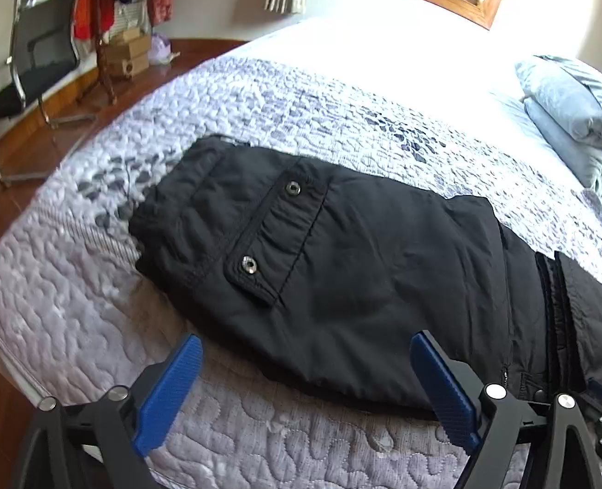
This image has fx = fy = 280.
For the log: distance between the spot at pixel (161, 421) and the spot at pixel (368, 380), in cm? I get 14.6cm.
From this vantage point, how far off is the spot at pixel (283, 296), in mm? About 195mm.
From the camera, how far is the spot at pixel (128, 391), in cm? That's 6.6cm.
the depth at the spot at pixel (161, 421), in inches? Around 2.7in.
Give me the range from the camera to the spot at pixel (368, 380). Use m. Roughly 0.175m from the viewpoint.
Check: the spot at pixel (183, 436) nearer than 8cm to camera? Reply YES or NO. NO
